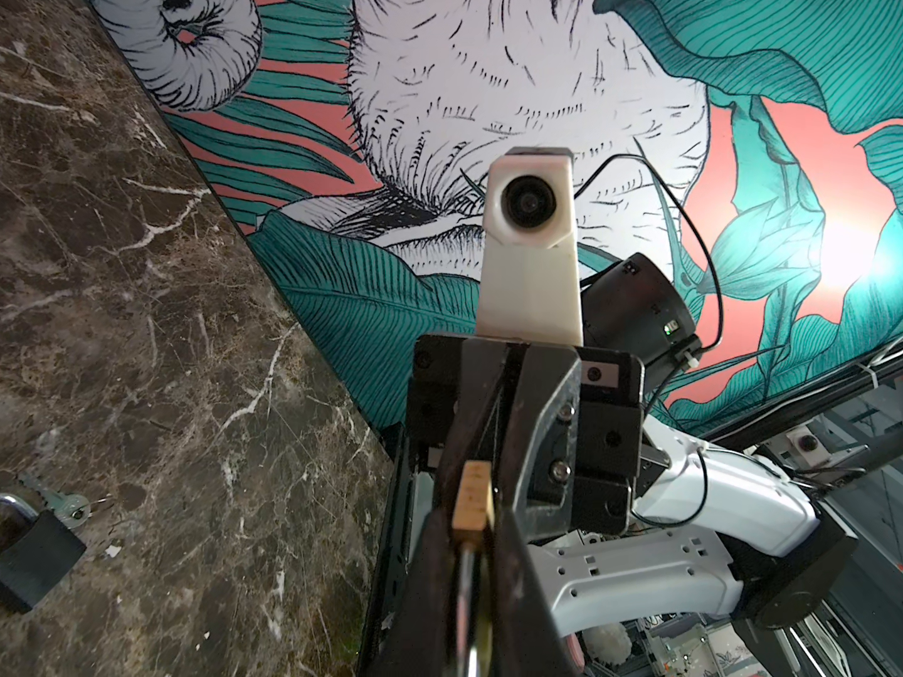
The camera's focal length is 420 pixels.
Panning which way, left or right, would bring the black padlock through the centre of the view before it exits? left
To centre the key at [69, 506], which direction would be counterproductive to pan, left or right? right
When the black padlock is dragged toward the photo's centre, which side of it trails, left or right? left
